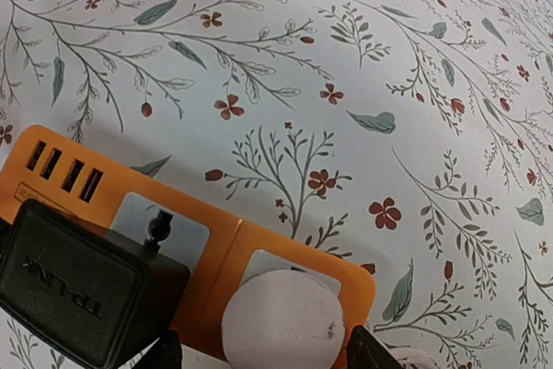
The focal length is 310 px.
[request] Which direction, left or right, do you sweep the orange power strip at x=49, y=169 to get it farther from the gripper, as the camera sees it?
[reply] left
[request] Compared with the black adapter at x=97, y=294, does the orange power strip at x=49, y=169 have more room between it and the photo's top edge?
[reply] no
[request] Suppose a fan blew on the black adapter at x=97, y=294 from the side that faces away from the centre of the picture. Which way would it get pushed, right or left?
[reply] right
